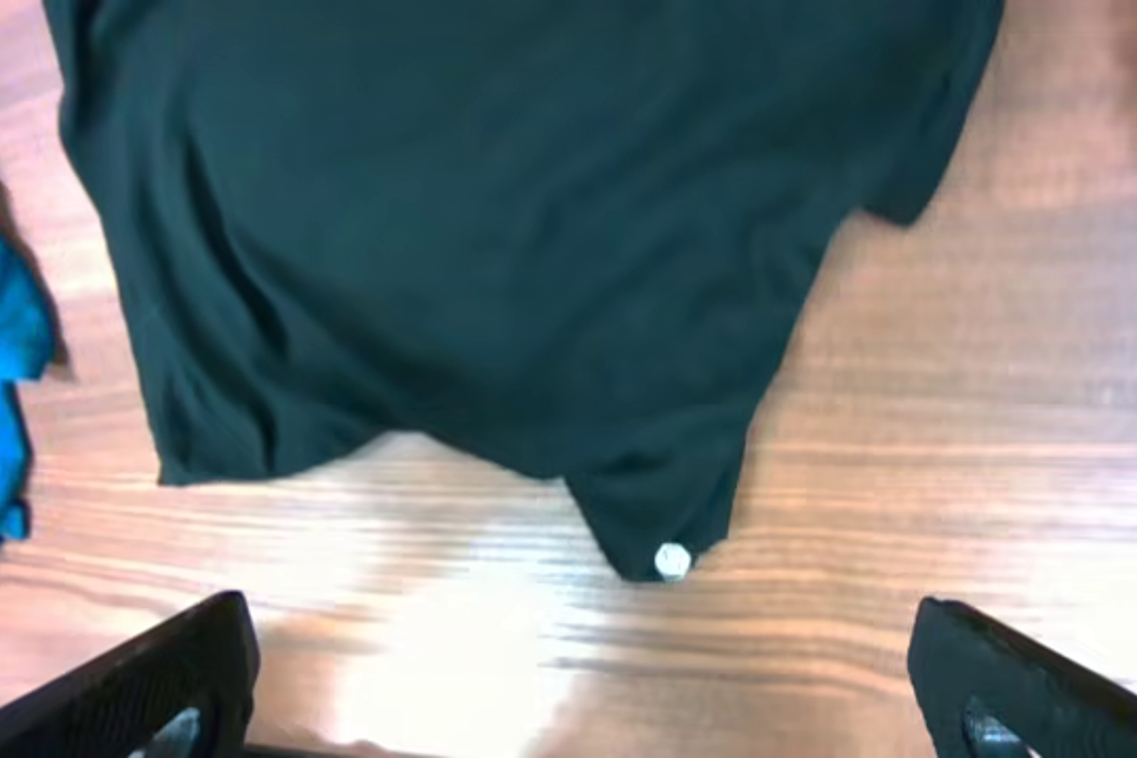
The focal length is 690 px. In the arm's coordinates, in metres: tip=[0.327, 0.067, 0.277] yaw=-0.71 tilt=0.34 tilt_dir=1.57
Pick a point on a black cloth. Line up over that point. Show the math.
Black cloth: pixel (470, 211)
Going straight down, the gripper lands at: (719, 358)
Gap right in the picture: about -0.147 m
Gap up in the picture: about 0.077 m
Picture right, in the arm's axes = (cos(yaw), sin(yaw)) = (cos(-0.71), sin(-0.71)) = (0.758, -0.652)
Picture up, in the arm's axes = (-sin(yaw), cos(yaw)) = (0.652, 0.758)
Move = gap right * picture right + gap up * picture up = -0.147 * (0.758, -0.652) + 0.077 * (0.652, 0.758) = (-0.061, 0.154) m
Target = tip + move = (0.327, 0.067) + (-0.061, 0.154) = (0.266, 0.221) m
Length of the move = sqrt((-0.061)^2 + 0.154^2) = 0.166 m
Lined up to begin with (within 0.02 m)? 0.166 >= 0.02, so no
